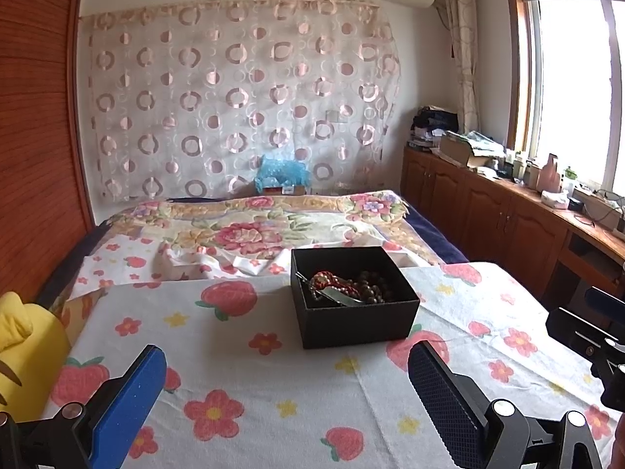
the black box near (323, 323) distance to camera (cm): 29.8
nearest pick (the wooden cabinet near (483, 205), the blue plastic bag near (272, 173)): wooden cabinet
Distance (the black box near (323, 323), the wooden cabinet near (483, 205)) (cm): 159.4
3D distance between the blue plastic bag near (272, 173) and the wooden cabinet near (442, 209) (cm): 121.8
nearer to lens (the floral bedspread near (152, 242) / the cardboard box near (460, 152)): floral bedspread
